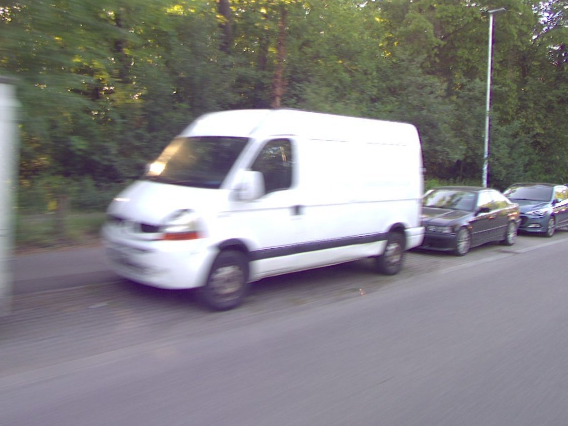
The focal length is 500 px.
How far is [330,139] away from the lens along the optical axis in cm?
705

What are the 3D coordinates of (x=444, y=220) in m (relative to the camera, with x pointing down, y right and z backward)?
(0.12, 3.19, -10.57)

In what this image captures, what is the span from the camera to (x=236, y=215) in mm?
5826

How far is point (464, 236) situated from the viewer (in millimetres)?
10729

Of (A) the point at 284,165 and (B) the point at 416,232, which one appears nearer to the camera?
(A) the point at 284,165

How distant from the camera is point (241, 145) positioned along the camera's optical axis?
6085mm

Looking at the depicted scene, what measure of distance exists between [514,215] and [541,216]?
2810 millimetres

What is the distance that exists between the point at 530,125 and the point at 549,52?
10003 millimetres

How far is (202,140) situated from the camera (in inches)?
256

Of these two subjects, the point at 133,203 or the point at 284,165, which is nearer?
the point at 133,203

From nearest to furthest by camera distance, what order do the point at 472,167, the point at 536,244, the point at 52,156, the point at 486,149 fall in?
the point at 536,244 < the point at 52,156 < the point at 486,149 < the point at 472,167

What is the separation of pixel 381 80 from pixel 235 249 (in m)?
24.6

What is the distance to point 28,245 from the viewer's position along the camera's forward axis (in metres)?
8.13

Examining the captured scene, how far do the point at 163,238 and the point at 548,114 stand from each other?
36785 millimetres

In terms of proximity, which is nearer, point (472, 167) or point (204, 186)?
point (204, 186)

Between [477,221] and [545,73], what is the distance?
85.5ft

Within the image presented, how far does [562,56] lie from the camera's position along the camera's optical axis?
3259cm

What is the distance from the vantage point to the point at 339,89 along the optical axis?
78.6 feet

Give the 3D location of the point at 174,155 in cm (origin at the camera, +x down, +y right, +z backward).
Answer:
(-75, -151, -664)

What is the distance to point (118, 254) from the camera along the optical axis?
5938 millimetres

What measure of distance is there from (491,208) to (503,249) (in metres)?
0.95

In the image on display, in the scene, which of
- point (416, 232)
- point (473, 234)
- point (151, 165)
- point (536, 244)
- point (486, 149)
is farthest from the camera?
point (486, 149)

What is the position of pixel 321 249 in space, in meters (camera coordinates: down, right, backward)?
(0.48, 0.50, -7.03)
